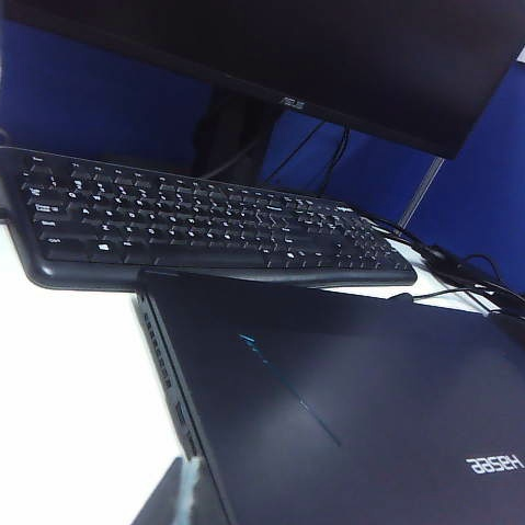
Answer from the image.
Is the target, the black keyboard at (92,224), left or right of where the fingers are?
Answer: It's left for the black keyboard at (92,224).
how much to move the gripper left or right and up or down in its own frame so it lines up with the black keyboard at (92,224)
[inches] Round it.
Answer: Move the gripper 4 inches left and 3 inches down.
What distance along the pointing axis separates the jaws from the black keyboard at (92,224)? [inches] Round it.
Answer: Approximately 11 inches.
